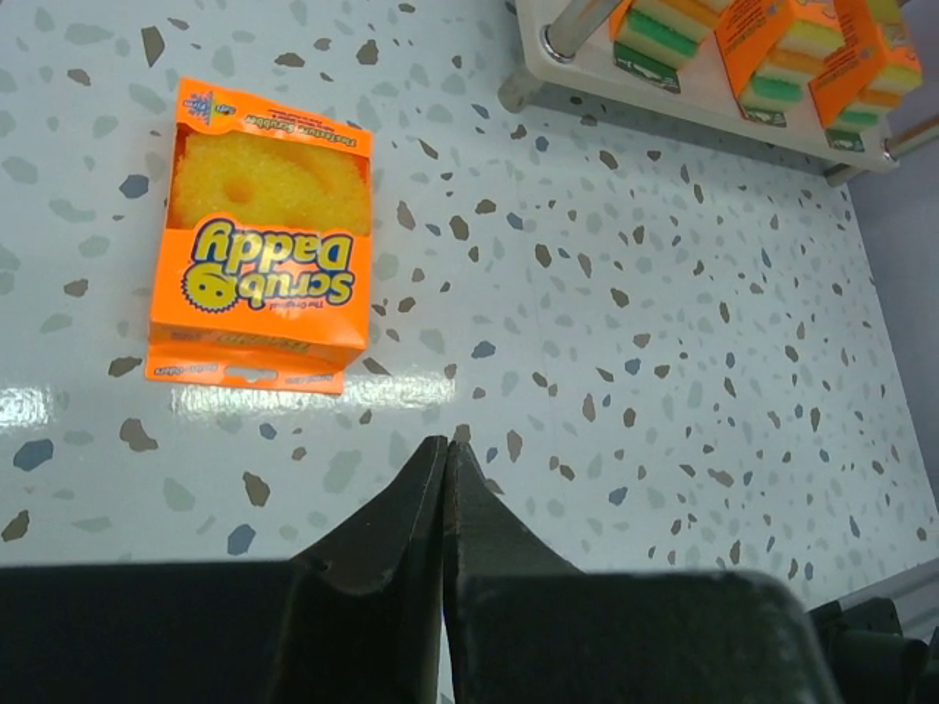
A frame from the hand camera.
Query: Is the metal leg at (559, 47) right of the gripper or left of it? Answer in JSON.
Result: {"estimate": "right"}
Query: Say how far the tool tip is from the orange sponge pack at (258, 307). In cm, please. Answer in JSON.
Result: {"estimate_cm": 17.3}
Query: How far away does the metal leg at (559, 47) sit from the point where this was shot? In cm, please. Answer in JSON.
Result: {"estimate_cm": 38.9}
